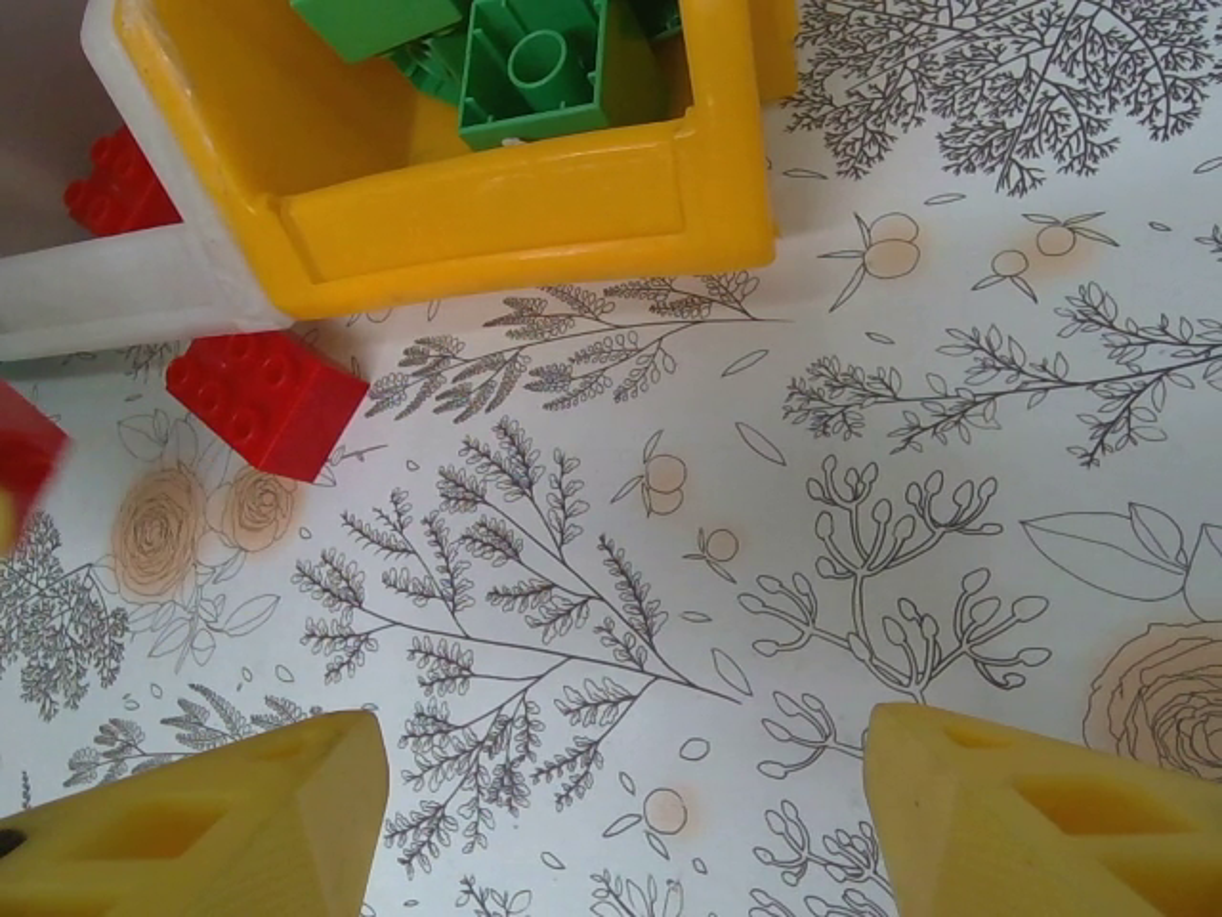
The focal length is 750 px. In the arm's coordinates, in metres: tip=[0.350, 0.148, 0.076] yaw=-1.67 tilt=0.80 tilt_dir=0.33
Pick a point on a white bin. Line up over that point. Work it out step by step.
White bin: pixel (79, 291)
Spot straight below the gripper: (746, 713)
Offset right in the picture ≈ -0.163 m
Offset up in the picture ≈ 0.107 m
Picture right, in the arm's axes = (cos(yaw), sin(yaw)) = (cos(-1.67), sin(-1.67)) = (-0.099, -0.995)
Picture up, in the arm's axes = (-sin(yaw), cos(yaw)) = (0.995, -0.099)
Move = offset right × picture right + offset up × picture up = -0.163 × (-0.099, -0.995) + 0.107 × (0.995, -0.099) = (0.123, 0.152) m
Goal = tip + move = (0.350, 0.148) + (0.123, 0.152) = (0.473, 0.300) m
Length of the move = √(0.123² + 0.152²) = 0.196 m
Lined up to begin with (within 0.02 m)? 0.196 ≥ 0.02, so no
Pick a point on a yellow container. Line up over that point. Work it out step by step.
Yellow container: pixel (350, 247)
Spot straight below the gripper: (746, 713)
Offset right in the picture ≈ -0.071 m
Offset up in the picture ≈ 0.098 m
Picture right, in the arm's axes = (cos(yaw), sin(yaw)) = (cos(-1.67), sin(-1.67)) = (-0.099, -0.995)
Picture up, in the arm's axes = (-sin(yaw), cos(yaw)) = (0.995, -0.099)
Move = offset right × picture right + offset up × picture up = -0.071 × (-0.099, -0.995) + 0.098 × (0.995, -0.099) = (0.105, 0.061) m
Goal = tip + move = (0.350, 0.148) + (0.105, 0.061) = (0.455, 0.209) m
Length of the move = √(0.105² + 0.061²) = 0.121 m
Lined up to begin with (within 0.02 m)? 0.121 ≥ 0.02, so no
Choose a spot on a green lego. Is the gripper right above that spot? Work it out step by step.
Green lego: pixel (558, 67)
Spot straight below the gripper: (746, 713)
Offset right in the picture ≈ -0.017 m
Offset up in the picture ≈ 0.122 m
Picture right, in the arm's axes = (cos(yaw), sin(yaw)) = (cos(-1.67), sin(-1.67)) = (-0.099, -0.995)
Picture up, in the arm's axes = (-sin(yaw), cos(yaw)) = (0.995, -0.099)
Move = offset right × picture right + offset up × picture up = -0.017 × (-0.099, -0.995) + 0.122 × (0.995, -0.099) = (0.123, 0.005) m
Goal = tip + move = (0.350, 0.148) + (0.123, 0.005) = (0.473, 0.153) m
Length of the move = √(0.123² + 0.005²) = 0.123 m
Lined up (within 0.02 m)? 0.123 ≥ 0.02, so no
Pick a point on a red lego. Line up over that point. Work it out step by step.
Red lego: pixel (264, 392)
Spot straight below the gripper: (746, 713)
Offset right in the picture ≈ -0.116 m
Offset up in the picture ≈ 0.079 m
Picture right, in the arm's axes = (cos(yaw), sin(yaw)) = (cos(-1.67), sin(-1.67)) = (-0.099, -0.995)
Picture up, in the arm's axes = (-sin(yaw), cos(yaw)) = (0.995, -0.099)
Move = offset right × picture right + offset up × picture up = -0.116 × (-0.099, -0.995) + 0.079 × (0.995, -0.099) = (0.090, 0.108) m
Goal = tip + move = (0.350, 0.148) + (0.090, 0.108) = (0.440, 0.256) m
Length of the move = √(0.090² + 0.108²) = 0.141 m
Lined up to begin with (within 0.02 m)? 0.141 ≥ 0.02, so no
